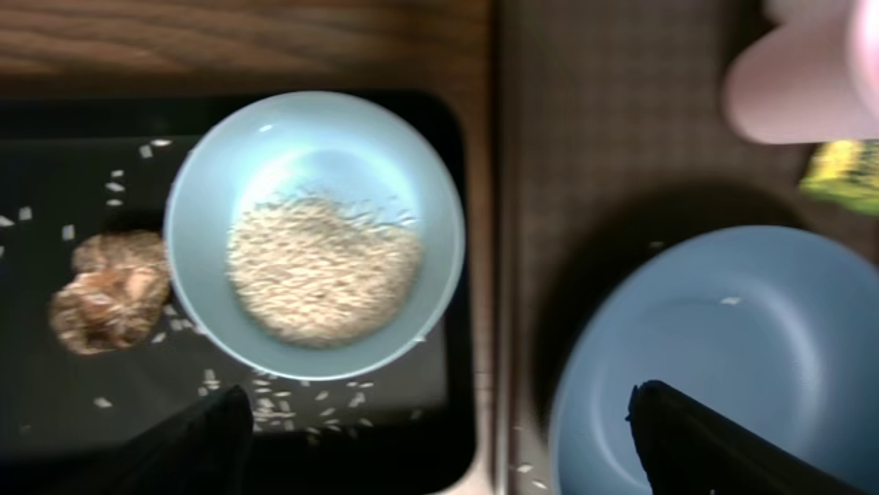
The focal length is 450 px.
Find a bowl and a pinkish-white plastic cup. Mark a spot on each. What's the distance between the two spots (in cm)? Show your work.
Bowl: pixel (309, 143), depth ≈ 21.6 cm
Pinkish-white plastic cup: pixel (801, 95), depth ≈ 20.1 cm
Gap across the image ≈ 22.9 cm
Depth gap = 21.6 - 20.1 = 1.5 cm
Distance = √(gap across the image² + depth gap²) = √(22.9² + 1.5²) = 22.9 cm
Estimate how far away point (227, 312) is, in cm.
19.4
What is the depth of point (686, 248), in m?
0.21
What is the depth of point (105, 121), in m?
0.21
